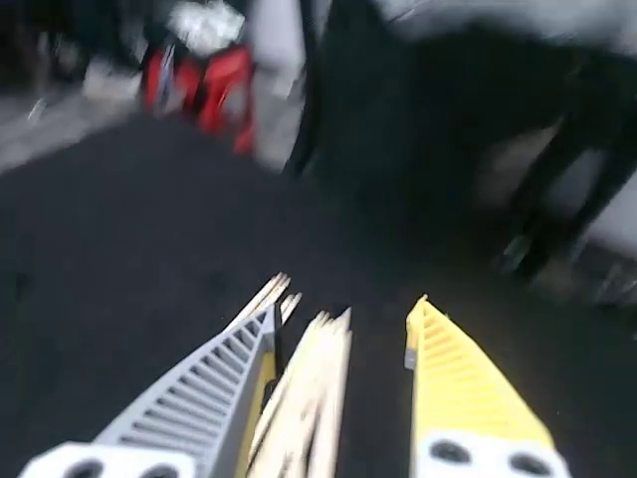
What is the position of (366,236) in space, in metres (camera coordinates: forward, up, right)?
(0.443, -0.003, 0.058)

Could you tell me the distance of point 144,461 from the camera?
0.229ft

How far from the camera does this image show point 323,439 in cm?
31.0

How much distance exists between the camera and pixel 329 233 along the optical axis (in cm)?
43.8

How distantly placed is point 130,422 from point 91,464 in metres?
0.012

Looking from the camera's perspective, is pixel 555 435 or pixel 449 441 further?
pixel 555 435

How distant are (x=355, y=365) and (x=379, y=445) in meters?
0.058

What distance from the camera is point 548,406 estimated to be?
347 millimetres

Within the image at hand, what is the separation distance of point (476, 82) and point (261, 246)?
12.57 inches

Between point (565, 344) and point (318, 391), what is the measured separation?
0.223 metres

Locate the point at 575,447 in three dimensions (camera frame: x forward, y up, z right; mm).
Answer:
(329, -156, 195)

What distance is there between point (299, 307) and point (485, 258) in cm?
19.9

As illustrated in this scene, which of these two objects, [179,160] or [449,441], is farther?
[179,160]

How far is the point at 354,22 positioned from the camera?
560mm

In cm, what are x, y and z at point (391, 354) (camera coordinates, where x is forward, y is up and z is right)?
(36.0, -9.6, 6.7)

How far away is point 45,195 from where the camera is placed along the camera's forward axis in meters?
0.415

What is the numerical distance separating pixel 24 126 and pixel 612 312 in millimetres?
1699

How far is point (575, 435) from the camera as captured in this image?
1.099 ft

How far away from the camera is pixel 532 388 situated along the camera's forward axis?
35.5cm

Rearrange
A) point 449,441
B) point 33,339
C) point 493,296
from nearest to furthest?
point 449,441 < point 33,339 < point 493,296

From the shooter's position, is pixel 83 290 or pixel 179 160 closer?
pixel 83 290

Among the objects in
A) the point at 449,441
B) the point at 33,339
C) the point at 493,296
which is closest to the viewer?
the point at 449,441

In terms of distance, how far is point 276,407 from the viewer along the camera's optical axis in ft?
1.047
